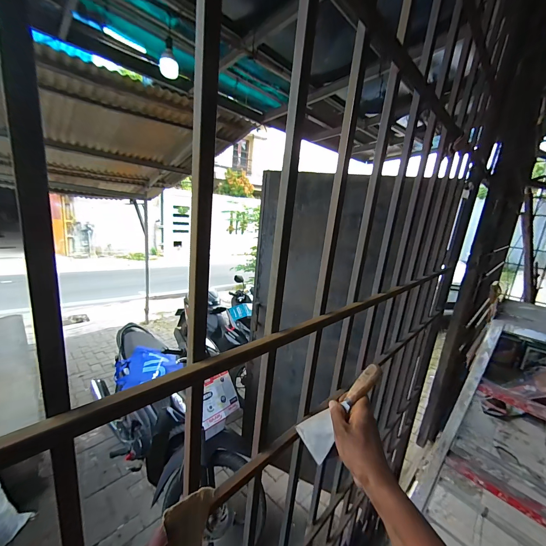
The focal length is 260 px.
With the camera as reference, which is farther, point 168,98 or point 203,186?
point 168,98

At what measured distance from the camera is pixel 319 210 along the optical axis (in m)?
1.369

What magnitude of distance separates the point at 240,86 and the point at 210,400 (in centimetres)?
223.9

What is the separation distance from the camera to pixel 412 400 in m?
1.268

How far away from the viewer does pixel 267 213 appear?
1448 mm

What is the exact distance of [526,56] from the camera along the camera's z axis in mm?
970

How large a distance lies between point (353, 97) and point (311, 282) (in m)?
1.182

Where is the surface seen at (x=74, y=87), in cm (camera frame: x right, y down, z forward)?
(-143.3, -134.0, 187.4)

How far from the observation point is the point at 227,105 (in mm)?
2361

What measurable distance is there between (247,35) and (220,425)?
7.103 feet

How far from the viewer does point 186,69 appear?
72.02 inches

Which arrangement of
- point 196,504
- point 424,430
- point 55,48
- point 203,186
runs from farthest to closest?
point 55,48
point 424,430
point 196,504
point 203,186

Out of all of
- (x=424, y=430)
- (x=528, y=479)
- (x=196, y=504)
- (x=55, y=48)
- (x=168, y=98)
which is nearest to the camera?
(x=196, y=504)

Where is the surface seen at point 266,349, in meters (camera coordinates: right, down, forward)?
(-0.009, 0.102, 0.348)

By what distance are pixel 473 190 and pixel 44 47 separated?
245.2cm

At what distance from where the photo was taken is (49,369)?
0.183 m

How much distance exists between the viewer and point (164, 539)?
0.211 meters

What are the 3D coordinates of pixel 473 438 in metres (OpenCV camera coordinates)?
(1.599, 1.320, 2.077)

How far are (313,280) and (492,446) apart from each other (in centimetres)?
199.8

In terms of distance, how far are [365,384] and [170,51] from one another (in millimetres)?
1688

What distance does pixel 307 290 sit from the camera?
1524 millimetres

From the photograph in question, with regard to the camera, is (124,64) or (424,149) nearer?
(424,149)

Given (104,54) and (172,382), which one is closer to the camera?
(172,382)
